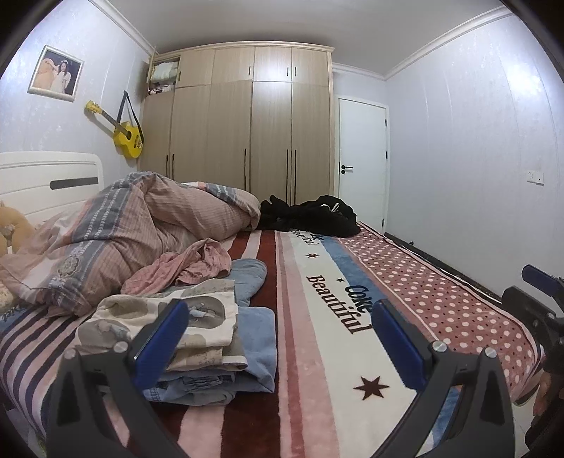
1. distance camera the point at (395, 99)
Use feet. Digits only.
7.4
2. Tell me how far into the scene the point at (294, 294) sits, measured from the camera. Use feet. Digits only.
1.8
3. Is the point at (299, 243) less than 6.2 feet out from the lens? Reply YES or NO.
YES
